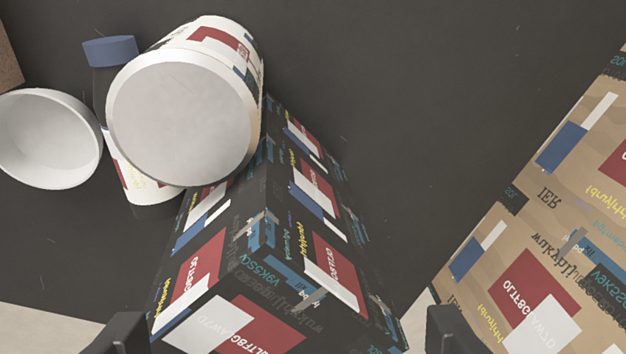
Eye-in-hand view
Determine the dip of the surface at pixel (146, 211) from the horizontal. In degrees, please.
Around 12 deg

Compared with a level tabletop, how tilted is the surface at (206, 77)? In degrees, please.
Around 0 deg

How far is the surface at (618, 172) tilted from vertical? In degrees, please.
Around 0 deg

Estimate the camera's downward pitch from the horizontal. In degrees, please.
Around 60 deg

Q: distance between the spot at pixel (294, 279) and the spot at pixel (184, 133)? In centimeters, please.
Around 8 cm

